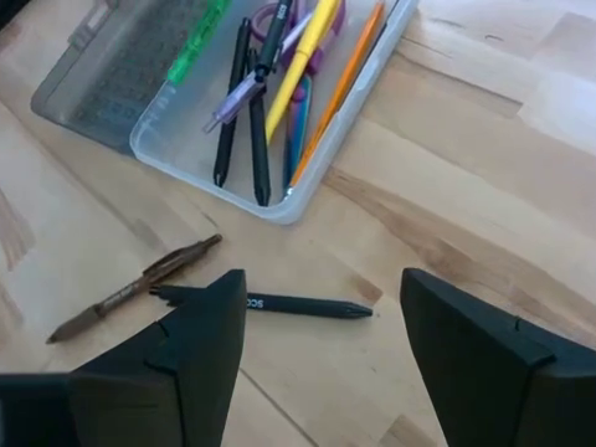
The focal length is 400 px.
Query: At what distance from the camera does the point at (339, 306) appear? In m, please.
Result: 0.229 meters
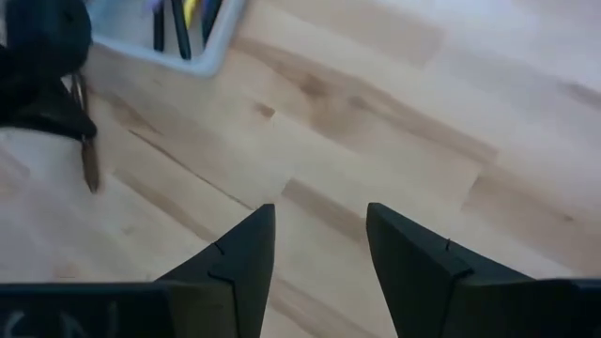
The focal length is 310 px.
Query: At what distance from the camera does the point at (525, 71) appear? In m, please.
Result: 0.244 meters
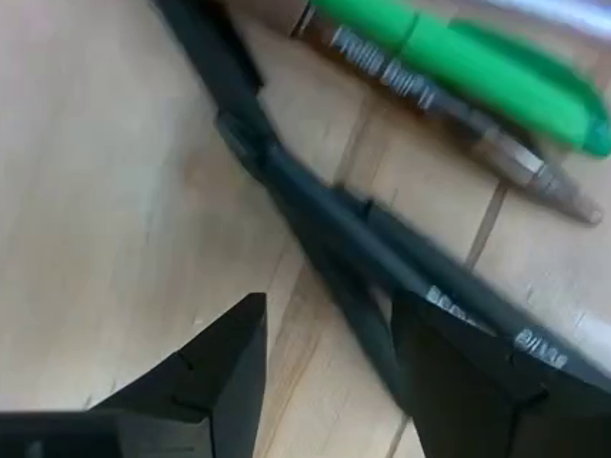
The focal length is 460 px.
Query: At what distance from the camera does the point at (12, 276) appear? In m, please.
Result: 0.109 meters
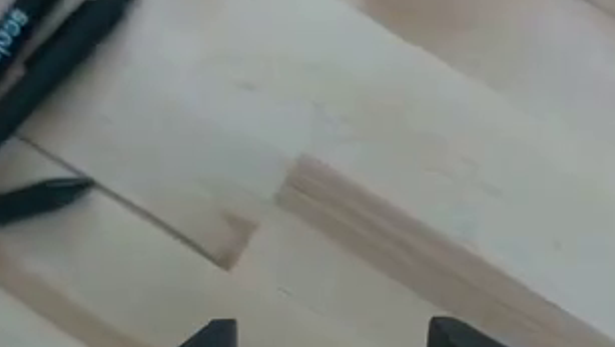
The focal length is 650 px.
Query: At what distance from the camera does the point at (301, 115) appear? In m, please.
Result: 0.203 meters
